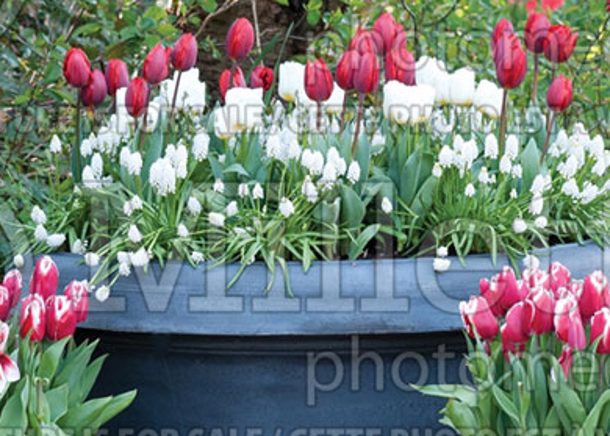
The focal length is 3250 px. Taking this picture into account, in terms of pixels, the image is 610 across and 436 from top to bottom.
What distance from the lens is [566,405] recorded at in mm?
5122

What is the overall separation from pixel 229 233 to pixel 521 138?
1.16m

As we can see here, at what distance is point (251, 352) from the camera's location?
5921mm

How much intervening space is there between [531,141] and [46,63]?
1.62 m

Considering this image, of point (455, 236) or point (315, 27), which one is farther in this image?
point (315, 27)

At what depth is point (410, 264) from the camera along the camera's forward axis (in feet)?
19.3

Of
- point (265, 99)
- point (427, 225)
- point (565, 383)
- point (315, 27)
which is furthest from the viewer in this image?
point (315, 27)

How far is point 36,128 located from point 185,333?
2.23 meters

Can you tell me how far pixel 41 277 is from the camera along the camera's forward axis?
5.73 metres

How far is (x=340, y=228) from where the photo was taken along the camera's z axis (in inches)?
238

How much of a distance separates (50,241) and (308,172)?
559mm

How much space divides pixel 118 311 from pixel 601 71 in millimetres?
3268

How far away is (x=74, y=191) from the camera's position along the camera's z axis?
6.38m

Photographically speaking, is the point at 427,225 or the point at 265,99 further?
the point at 265,99

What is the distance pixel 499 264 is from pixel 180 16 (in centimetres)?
303

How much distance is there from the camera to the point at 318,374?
5944 millimetres

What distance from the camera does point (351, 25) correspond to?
9.26 m

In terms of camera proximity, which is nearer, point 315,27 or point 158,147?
point 158,147

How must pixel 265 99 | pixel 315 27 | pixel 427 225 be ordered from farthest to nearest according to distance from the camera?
1. pixel 315 27
2. pixel 265 99
3. pixel 427 225

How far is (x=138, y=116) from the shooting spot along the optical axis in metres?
6.36

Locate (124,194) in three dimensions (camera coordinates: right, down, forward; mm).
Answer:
(-345, -45, 6196)

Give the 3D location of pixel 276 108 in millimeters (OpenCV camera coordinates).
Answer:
(-61, -230, 6828)

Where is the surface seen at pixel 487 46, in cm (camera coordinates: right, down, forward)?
(52, -49, 929)
